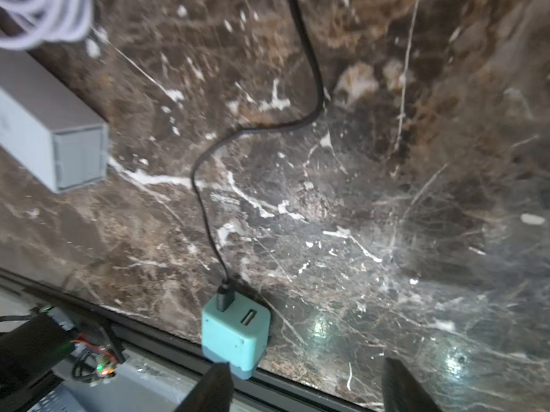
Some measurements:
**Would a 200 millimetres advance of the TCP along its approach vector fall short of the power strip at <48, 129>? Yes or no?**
No.

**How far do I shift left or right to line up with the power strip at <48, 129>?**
The lateral move that lines the hand up with the power strip at <48, 129> is 13.6 centimetres left.

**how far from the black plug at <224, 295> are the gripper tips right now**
The black plug at <224, 295> sits 8.3 centimetres from the gripper's fingertips.

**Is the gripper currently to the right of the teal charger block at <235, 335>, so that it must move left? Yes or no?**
Yes.

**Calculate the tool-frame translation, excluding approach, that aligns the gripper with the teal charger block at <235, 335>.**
To line the gripper up with the teal charger block at <235, 335> in its own frame, it should move 4.5 centimetres left and 3.8 centimetres down.

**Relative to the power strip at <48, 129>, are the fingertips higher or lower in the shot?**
The fingertips are lower in the shot.

